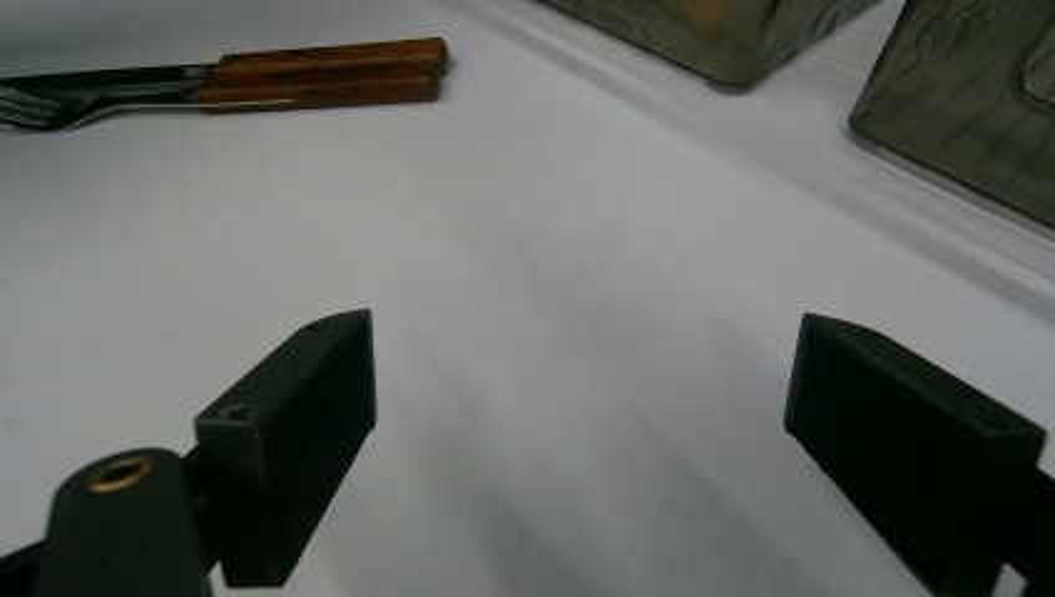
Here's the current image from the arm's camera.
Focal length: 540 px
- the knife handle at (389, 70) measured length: 9.9 centimetres
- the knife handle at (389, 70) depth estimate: 21.0 centimetres
